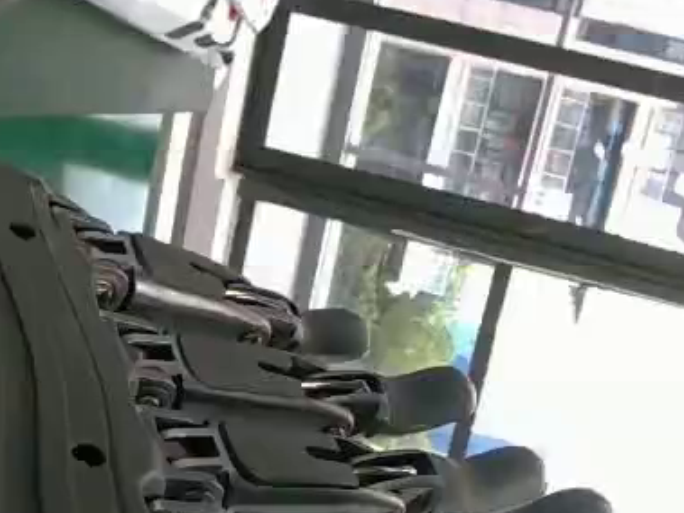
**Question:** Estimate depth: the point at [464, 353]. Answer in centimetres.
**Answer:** 273.4 centimetres

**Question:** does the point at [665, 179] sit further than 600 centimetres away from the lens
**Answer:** No

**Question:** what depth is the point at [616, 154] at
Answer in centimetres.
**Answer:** 254.0 centimetres

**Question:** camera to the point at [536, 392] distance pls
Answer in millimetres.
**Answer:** 2685 millimetres

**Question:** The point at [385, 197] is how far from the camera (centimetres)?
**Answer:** 273.0 centimetres

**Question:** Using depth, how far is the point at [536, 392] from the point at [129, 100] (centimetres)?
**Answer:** 227.5 centimetres

